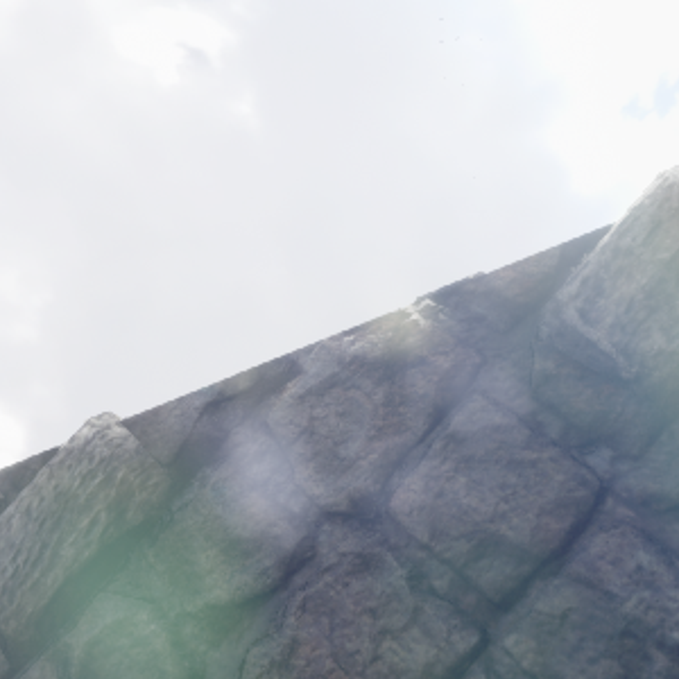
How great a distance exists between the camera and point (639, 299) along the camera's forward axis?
1.87 meters

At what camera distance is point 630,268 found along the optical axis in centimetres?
192

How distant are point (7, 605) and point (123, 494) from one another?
1.56 feet

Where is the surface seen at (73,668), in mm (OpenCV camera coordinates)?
(-750, 934, 1991)

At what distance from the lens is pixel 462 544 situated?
178cm

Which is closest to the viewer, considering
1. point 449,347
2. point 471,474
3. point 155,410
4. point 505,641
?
point 505,641

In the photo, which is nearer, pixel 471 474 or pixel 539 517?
pixel 539 517

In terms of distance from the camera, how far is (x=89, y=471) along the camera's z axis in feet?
7.36

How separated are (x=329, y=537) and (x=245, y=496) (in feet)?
0.97

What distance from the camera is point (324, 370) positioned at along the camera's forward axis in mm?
2183

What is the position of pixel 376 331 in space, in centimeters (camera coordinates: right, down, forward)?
(11, -2, 218)

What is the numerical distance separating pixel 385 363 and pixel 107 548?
3.22ft

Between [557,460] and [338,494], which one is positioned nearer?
[557,460]

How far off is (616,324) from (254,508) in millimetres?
1097

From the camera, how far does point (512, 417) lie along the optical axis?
190 cm

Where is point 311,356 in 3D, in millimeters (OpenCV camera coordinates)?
(-87, 60, 2227)

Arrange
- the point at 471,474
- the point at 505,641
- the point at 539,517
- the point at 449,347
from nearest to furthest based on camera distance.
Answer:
the point at 505,641 → the point at 539,517 → the point at 471,474 → the point at 449,347

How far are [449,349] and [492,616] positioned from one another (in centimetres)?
74

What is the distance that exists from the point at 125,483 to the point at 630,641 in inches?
56.9

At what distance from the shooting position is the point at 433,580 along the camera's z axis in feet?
5.77

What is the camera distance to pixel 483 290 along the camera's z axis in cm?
212

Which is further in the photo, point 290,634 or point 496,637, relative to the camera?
point 290,634

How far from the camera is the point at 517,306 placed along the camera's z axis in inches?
80.8
